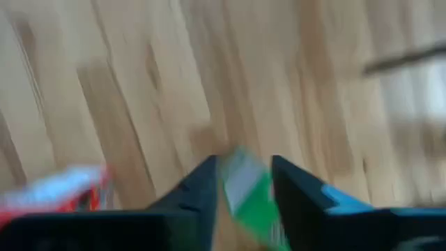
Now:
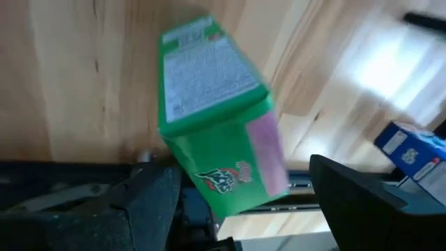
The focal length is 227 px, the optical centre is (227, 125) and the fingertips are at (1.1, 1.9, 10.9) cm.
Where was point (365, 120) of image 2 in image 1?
[415, 145]
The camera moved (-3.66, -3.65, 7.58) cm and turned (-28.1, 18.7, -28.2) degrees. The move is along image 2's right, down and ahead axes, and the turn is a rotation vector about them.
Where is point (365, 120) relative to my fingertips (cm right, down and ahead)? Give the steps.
Same point in image 1: (415, 145)
Lens distortion: small
With the camera's turn undone = (415, 145) rotated by (28.1, -18.7, 28.2) degrees = (314, 97)
Shift in x = 314 - 365 = -51 px
Pixels from centre = 314 - 227 = 87 px
Depth = (focal length * move right - pixels from centre * move ahead) / shift = (227 * (-3.66) - 87 * 7.58) / (-51) = (-830.82 - 659.46) / (-51) = -1490.28 / (-51) = 29.2 cm
Right of the camera ~ 18.0 cm
Down from the camera ~ -0.6 cm
From the fingertips = (right, down, depth) - fingertips = (18.0, -0.6, 29.2) - (1.1, 1.9, 10.9) = (16.9, -2.5, 18.3) cm
Between the fingers? no
